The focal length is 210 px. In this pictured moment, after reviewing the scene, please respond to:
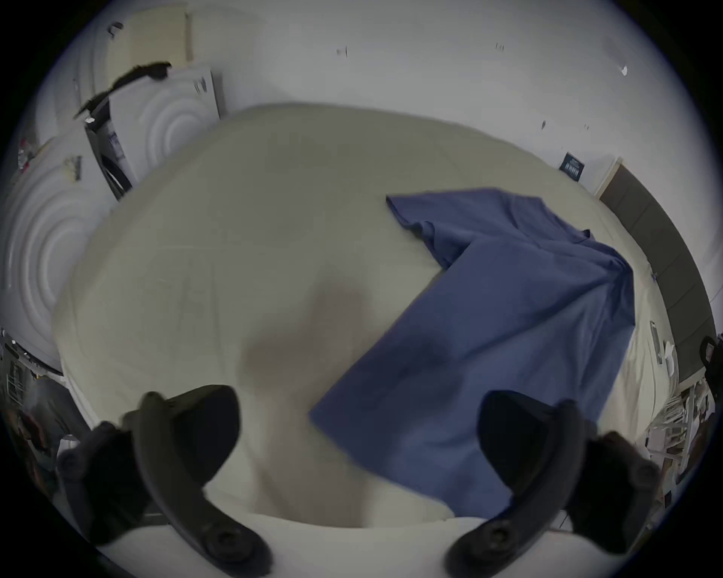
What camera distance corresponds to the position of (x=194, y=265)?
19.2cm

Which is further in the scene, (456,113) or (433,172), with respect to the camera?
(456,113)

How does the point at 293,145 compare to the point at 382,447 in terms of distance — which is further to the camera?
the point at 293,145

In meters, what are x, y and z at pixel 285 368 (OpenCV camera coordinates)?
(-0.058, 0.060, 0.149)

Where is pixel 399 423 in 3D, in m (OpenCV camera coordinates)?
(0.026, 0.091, 0.126)

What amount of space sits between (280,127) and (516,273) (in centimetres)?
61.7

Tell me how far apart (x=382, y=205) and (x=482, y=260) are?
13.8 centimetres

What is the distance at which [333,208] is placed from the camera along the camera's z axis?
0.810 ft

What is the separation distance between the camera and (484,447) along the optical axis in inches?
2.45

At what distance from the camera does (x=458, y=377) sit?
0.470 feet

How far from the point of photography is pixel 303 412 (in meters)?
0.133

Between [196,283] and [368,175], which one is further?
[368,175]

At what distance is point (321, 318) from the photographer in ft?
0.568

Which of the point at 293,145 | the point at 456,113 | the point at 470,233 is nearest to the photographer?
the point at 470,233

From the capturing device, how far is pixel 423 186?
29.3 cm

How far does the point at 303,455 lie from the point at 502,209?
39.0 cm

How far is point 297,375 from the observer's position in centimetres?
14.7

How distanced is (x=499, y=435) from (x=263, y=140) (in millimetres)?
579

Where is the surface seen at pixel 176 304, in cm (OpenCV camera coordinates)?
(-19.0, 1.5, 16.6)

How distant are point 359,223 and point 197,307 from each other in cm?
19.5

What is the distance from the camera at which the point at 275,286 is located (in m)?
0.186

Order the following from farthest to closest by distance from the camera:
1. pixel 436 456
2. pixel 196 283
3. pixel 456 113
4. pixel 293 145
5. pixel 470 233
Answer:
pixel 456 113, pixel 293 145, pixel 470 233, pixel 196 283, pixel 436 456

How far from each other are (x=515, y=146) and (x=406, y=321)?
1.071 metres
